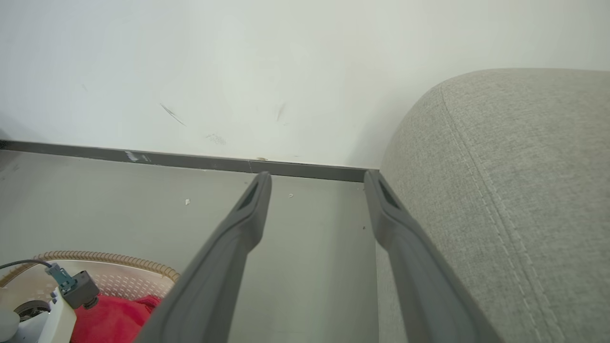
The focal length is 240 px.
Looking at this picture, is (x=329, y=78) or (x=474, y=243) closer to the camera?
(x=474, y=243)

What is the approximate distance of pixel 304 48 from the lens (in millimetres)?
368

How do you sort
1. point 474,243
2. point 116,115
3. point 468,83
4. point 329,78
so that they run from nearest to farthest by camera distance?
point 474,243, point 468,83, point 329,78, point 116,115

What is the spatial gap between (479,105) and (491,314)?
0.520 feet

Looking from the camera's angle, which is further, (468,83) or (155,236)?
(155,236)

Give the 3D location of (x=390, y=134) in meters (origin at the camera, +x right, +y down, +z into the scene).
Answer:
(0.166, -0.068, 0.461)

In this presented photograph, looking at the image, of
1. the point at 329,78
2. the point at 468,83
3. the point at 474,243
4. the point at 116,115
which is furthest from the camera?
the point at 116,115

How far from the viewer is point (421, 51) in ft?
1.116

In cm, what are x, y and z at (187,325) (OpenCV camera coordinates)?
(-2.8, 3.7, 5.3)

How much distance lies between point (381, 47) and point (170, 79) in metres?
0.391

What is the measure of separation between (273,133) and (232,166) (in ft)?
0.570

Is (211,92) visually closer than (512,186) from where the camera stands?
No

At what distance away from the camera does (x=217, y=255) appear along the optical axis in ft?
0.231

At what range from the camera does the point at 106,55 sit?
434mm

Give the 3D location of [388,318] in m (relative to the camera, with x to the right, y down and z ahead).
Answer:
(0.080, 0.145, 0.223)

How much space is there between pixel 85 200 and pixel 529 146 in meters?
0.831

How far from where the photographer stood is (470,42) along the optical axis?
31.9 centimetres

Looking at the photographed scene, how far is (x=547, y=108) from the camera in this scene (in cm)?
16.3

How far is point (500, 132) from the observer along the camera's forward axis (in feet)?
0.536

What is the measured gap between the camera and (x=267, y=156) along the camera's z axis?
1.863 feet

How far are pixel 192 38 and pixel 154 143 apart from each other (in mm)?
333

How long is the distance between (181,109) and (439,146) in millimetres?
500

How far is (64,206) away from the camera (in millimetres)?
562
